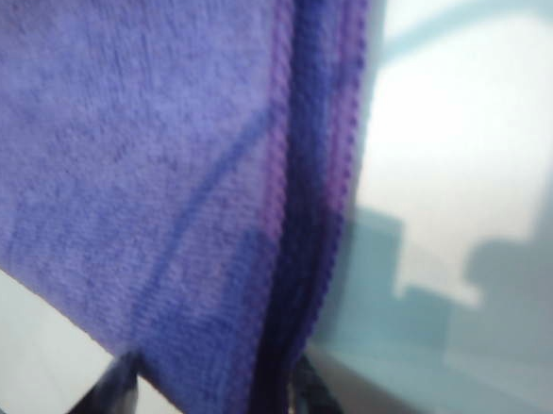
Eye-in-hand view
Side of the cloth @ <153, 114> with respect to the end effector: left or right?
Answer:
The answer is left.
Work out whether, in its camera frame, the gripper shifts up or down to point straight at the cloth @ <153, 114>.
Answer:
Shift up.
